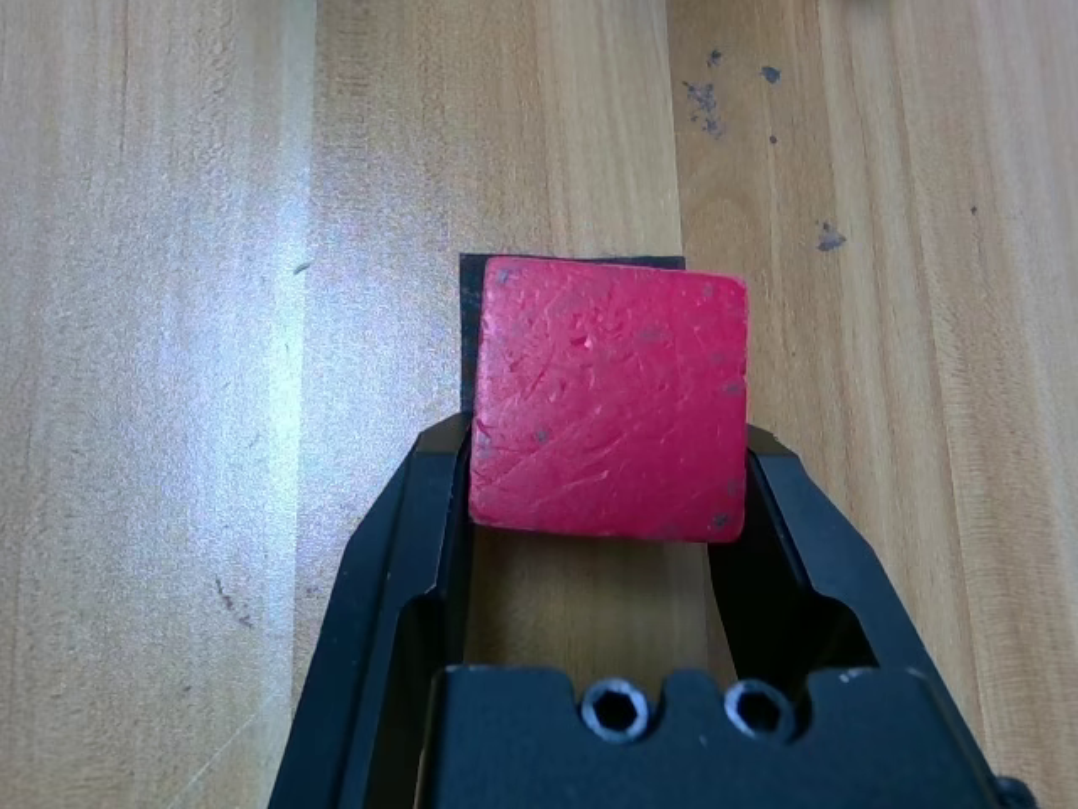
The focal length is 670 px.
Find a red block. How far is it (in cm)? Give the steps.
Location: (610, 395)
Endpoints: (601, 536), (606, 259)
Apparent size = sqrt((606 - 601)^2 + (536 - 259)^2) = 277 px
True size ≈ 4.2 cm
Distance = focal length * true size / apparent size = 670 * 4.2 / 277 = 10.2 cm
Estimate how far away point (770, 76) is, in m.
0.16
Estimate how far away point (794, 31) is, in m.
0.16
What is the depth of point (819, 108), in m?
0.16
